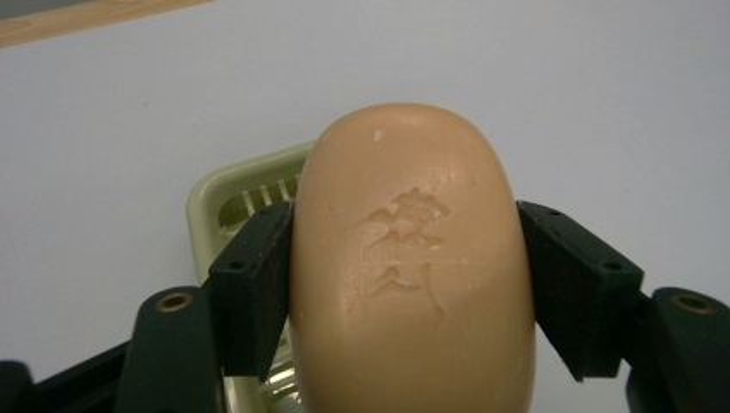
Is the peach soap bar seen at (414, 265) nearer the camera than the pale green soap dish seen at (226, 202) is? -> Yes.
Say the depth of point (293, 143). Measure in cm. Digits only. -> 21.9
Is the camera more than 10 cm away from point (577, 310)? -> No.
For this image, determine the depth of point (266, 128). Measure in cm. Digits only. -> 22.4
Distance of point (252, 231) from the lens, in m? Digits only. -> 0.081
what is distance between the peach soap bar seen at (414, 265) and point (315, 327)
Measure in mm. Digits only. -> 23
